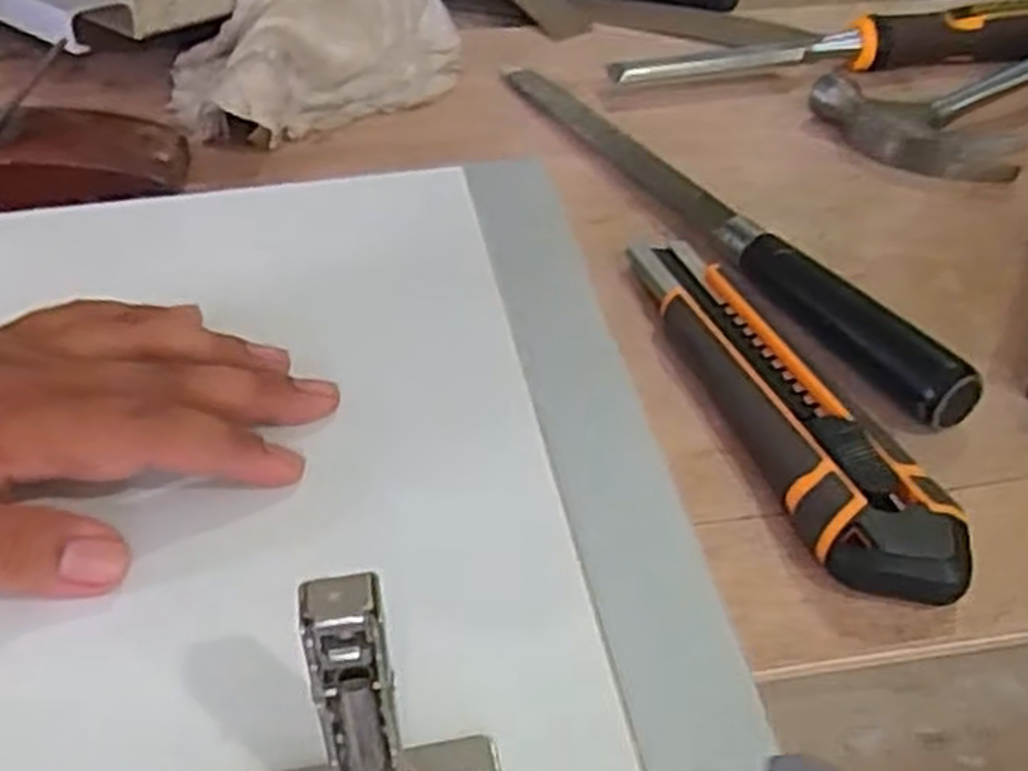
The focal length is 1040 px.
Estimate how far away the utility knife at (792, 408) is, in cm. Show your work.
Opposite edges: (627, 256), (965, 594)
Actual size across the view ≈ 17.0 cm
Apparent size = sqrt((965 - 627)^2 + (594 - 256)^2) = 478 px
Depth = focal length * actual size / apparent size = 1040 * 17.0 / 478 = 37.0 cm
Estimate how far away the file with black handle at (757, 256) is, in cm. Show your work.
Opposite edges: (513, 71), (969, 413)
Actual size across the view ≈ 25.1 cm
Apparent size = sqrt((969 - 513)^2 + (413 - 71)^2) = 570 px
Depth = focal length * actual size / apparent size = 1040 * 25.1 / 570 = 45.8 cm
